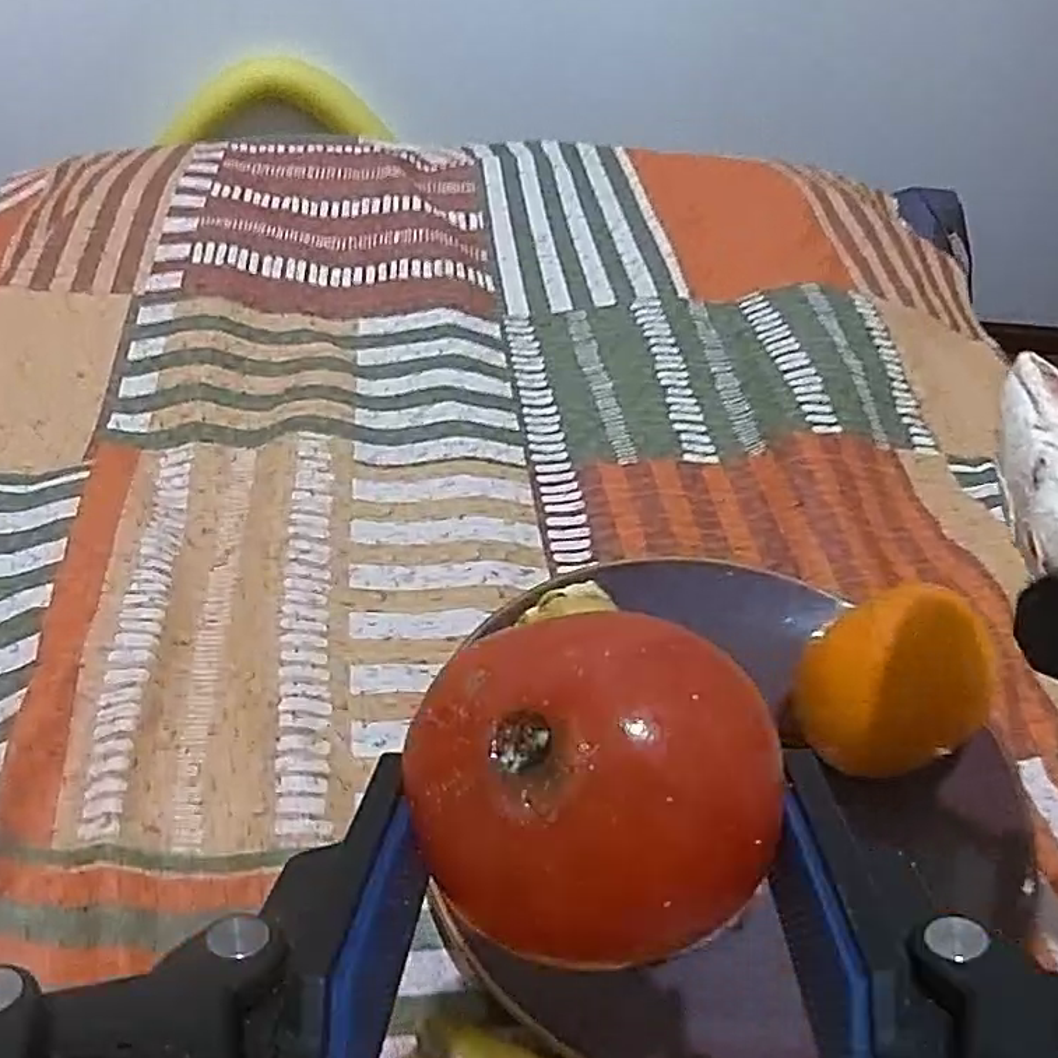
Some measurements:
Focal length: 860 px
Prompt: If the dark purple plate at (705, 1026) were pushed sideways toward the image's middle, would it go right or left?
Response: Left

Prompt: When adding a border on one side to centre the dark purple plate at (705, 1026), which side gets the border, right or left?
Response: Right

